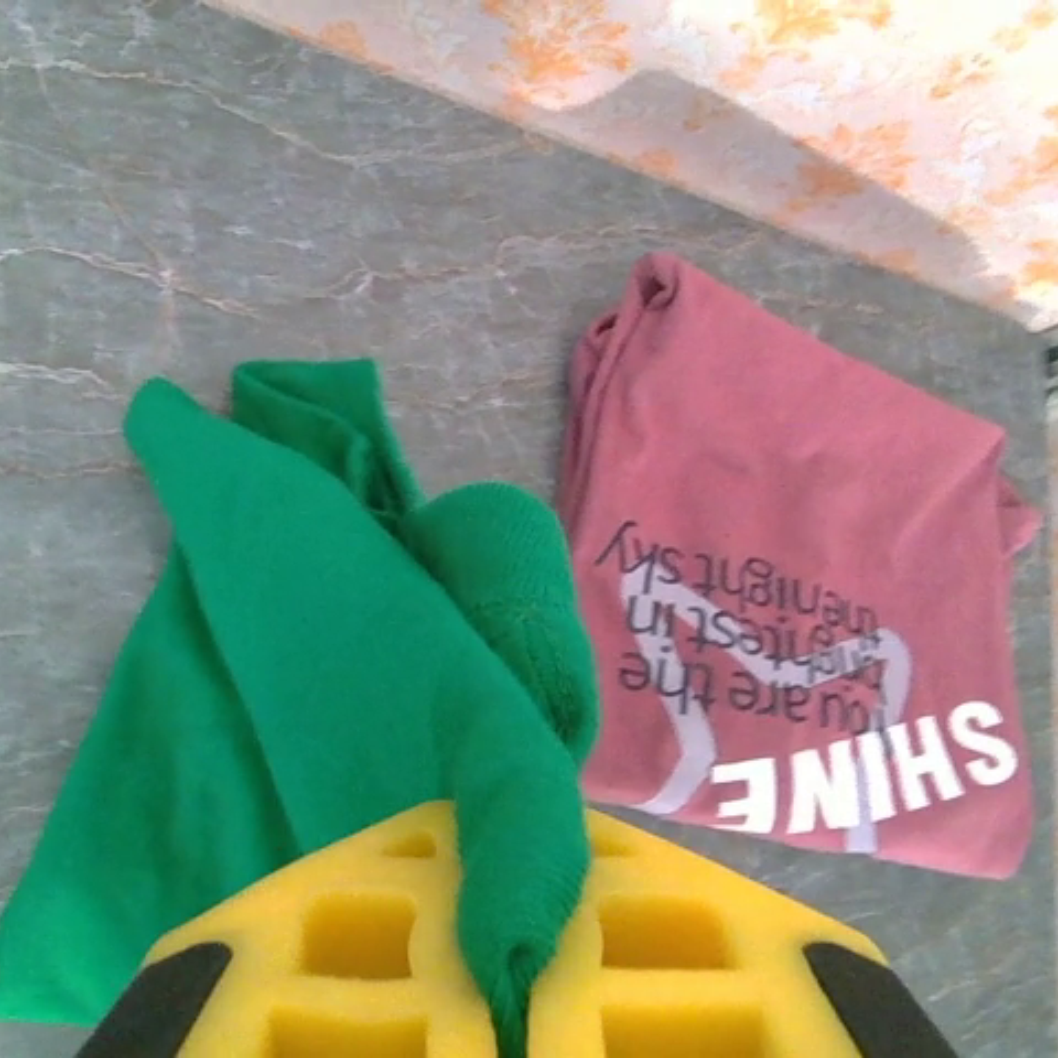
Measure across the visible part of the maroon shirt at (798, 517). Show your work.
True size ~ 19.2 cm
Endpoints: (787, 842), (805, 333)
Size in pixels = sqrt((805 - 787)**2 + (842 - 333)**2) = 509 px
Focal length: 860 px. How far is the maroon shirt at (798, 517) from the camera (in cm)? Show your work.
Depth = focal length * true size / size in pixels = 860 * 19.2 / 509 = 32.4 cm
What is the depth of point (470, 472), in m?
0.316
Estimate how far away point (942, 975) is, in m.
0.364
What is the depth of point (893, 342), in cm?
41.5
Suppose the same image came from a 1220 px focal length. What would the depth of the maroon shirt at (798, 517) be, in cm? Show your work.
Depth = focal length * true size / size in pixels = 1220 * 19.2 / 509 = 46.0 cm
